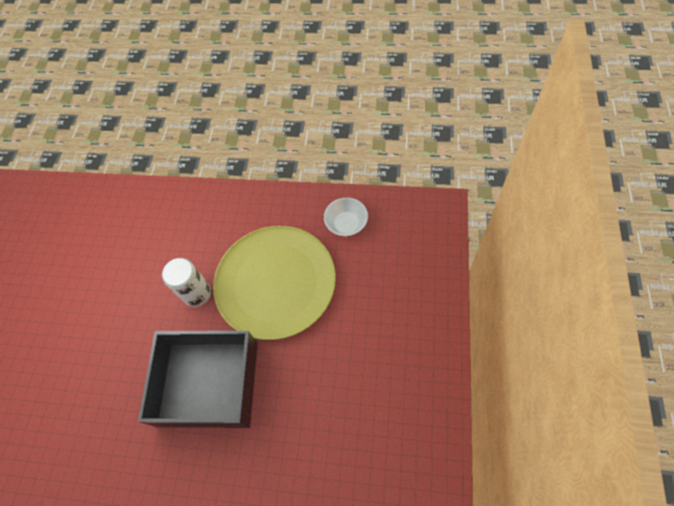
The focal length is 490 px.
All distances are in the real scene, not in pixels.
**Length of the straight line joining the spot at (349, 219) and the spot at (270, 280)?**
0.236 m.

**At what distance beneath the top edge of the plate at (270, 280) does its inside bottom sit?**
0.018 m.

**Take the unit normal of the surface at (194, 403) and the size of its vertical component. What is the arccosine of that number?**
0 degrees.

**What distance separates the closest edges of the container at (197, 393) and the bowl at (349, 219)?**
0.293 m.

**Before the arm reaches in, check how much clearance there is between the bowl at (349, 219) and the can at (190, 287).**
0.297 m.

